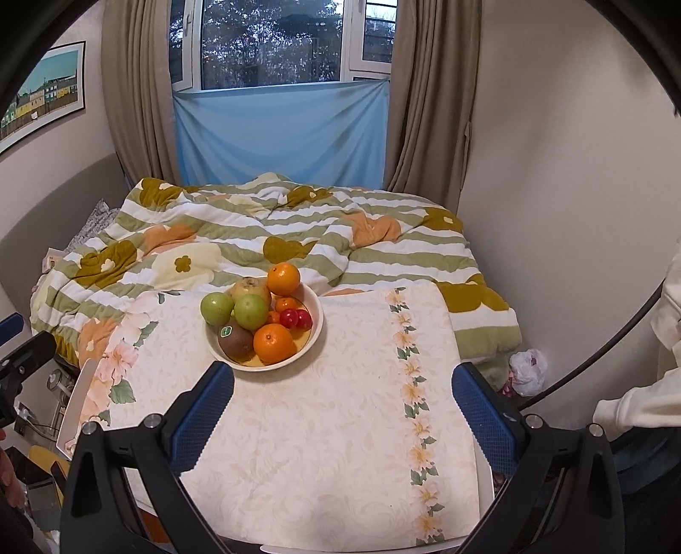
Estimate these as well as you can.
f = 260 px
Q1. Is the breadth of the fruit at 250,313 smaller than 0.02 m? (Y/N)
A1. N

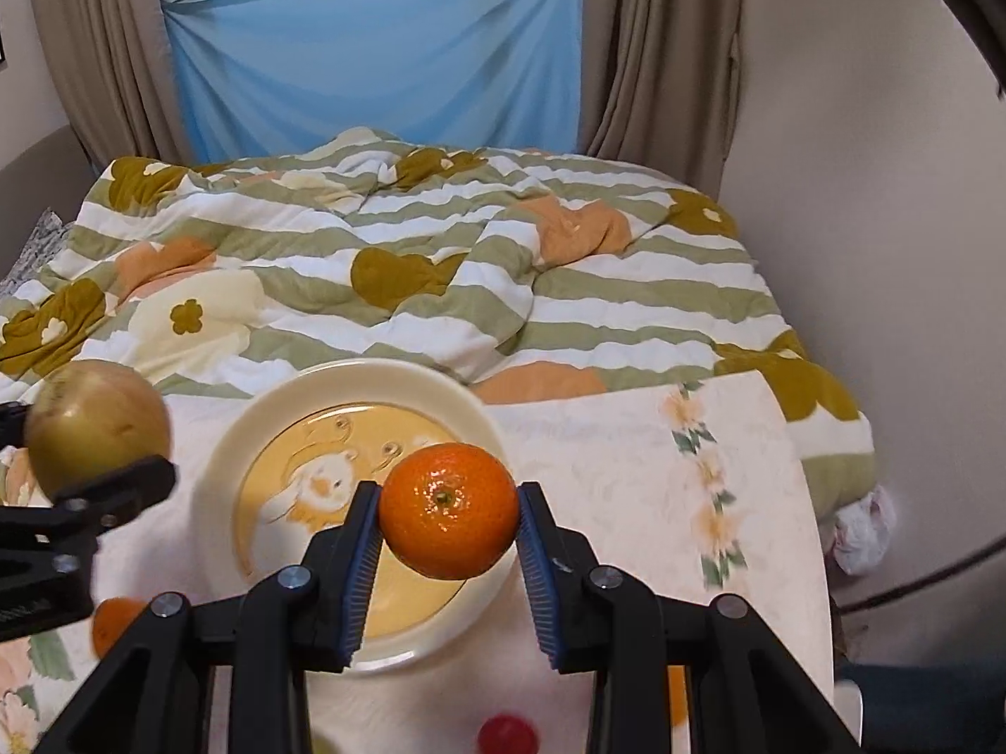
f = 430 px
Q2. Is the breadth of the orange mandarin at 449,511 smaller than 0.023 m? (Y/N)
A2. N

